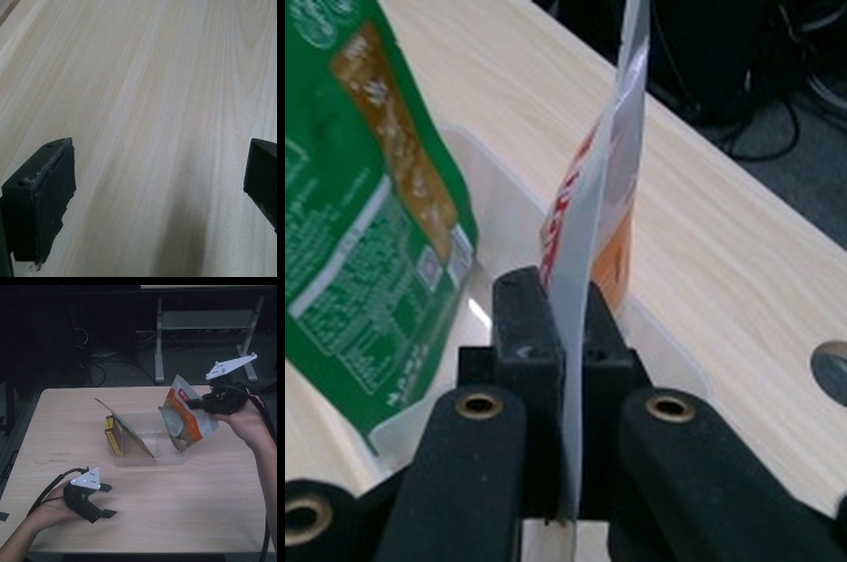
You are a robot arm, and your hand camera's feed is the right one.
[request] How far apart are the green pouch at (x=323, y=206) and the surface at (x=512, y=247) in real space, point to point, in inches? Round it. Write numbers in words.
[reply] Six inches
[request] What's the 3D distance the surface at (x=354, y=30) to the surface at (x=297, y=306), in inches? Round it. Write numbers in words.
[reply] Five inches
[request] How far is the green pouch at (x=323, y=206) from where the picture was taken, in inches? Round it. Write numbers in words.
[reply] Nine inches
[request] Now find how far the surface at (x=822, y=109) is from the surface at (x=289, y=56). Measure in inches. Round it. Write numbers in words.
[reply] Sixty-seven inches
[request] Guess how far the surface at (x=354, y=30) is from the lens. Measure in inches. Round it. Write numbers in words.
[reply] Nine inches
